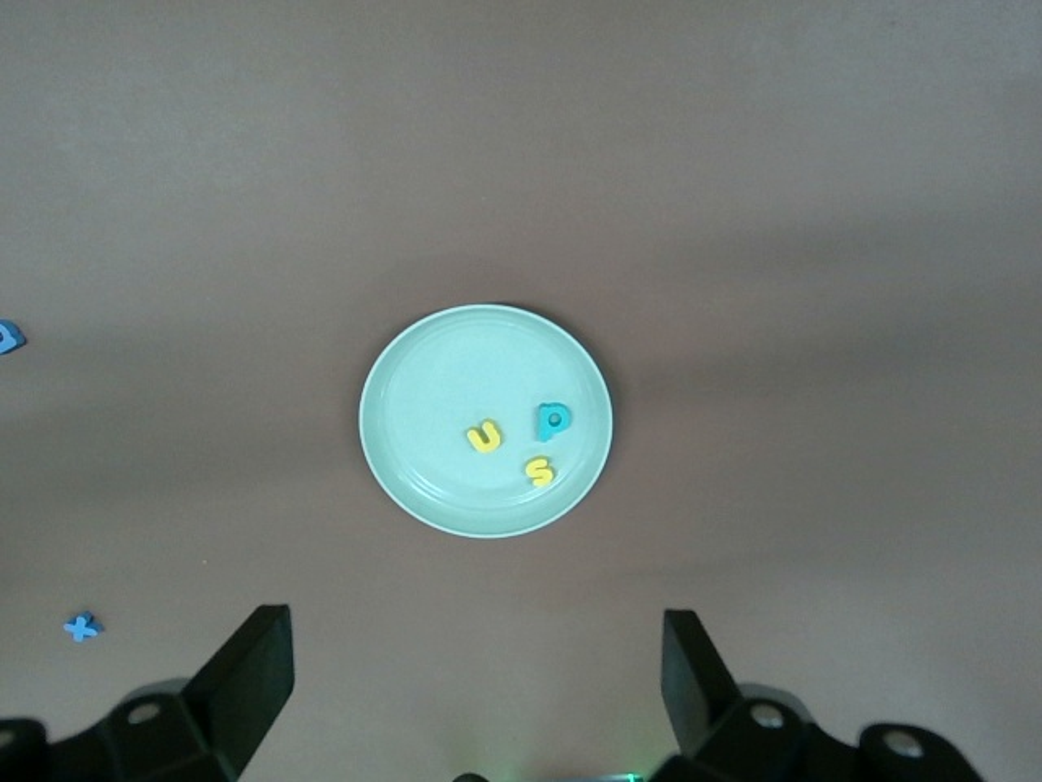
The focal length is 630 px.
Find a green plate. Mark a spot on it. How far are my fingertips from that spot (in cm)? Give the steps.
Where the fingertips would meet: at (483, 623), depth ≈ 16.4 cm
Green plate: at (427, 424), depth ≈ 51.4 cm
Ahead = object depth - fingertip depth = 51.4 - 16.4 = 35.0 cm
Right of the fingertips ≈ -6.9 cm
Down from the fingertips ≈ -3.5 cm
Total distance = √(ahead² + right² + down²) = √(35.0² + (-6.9)² + (-3.5)²) = 35.8 cm
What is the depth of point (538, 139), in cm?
44.2
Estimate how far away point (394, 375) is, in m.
0.493
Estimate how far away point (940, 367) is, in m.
0.501
